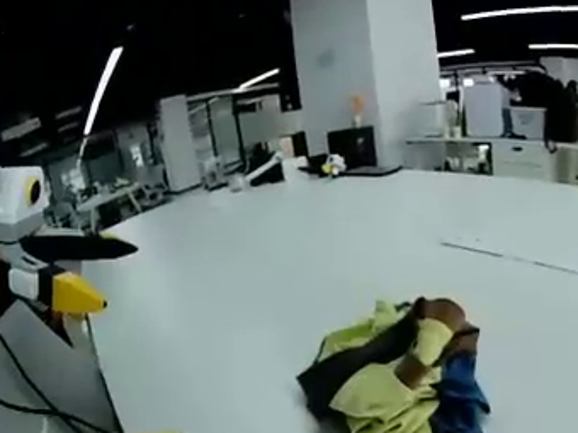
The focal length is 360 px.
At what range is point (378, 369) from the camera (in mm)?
243

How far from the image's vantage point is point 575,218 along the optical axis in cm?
57.9

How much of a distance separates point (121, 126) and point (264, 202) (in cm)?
576.8

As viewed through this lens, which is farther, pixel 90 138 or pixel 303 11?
pixel 90 138

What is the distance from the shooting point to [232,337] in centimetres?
44.9

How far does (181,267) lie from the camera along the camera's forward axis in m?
0.794

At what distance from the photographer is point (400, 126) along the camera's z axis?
3.052 meters

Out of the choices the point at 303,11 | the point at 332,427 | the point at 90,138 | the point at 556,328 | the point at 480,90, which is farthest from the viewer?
the point at 90,138

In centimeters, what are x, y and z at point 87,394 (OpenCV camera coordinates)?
(-30.2, 22.5, 40.9)

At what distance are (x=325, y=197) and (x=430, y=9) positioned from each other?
10.594 feet

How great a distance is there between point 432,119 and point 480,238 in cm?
247.5

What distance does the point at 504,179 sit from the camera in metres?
0.970

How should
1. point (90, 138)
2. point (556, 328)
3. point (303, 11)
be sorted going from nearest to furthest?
point (556, 328) < point (303, 11) < point (90, 138)

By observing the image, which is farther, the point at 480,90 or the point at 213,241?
the point at 480,90

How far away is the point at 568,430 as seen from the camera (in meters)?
0.172

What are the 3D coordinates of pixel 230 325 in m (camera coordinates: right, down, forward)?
(-0.085, 0.146, 0.480)

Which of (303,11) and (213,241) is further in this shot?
(303,11)

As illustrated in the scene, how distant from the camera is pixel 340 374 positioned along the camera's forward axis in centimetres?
27.2

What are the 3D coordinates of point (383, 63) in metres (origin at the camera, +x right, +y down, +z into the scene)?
(0.745, -1.372, 2.906)

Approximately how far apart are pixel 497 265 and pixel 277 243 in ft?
1.495

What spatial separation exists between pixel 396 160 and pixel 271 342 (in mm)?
2884

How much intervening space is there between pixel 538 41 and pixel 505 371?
6770 millimetres

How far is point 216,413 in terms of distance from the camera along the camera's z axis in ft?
1.046
